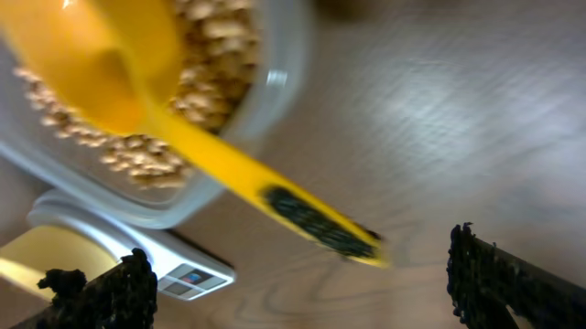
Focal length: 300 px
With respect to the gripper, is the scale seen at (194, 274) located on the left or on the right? Left.
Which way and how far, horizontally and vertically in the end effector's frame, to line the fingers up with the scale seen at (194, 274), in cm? Left: 11.1 cm / down: 18.8 cm.
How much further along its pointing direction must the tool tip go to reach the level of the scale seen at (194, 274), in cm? Around 18.4 cm.
